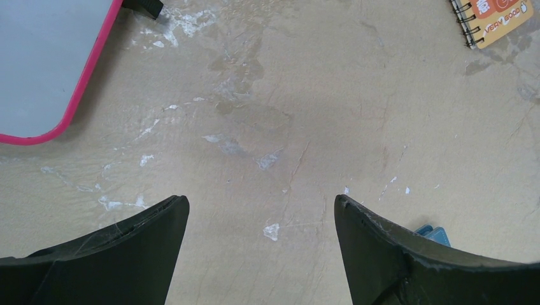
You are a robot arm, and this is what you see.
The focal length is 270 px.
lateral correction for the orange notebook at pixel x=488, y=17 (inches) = 8.9 right
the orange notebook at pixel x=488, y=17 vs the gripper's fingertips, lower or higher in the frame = higher
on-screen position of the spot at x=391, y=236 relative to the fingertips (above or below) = below
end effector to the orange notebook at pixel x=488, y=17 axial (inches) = 8.1
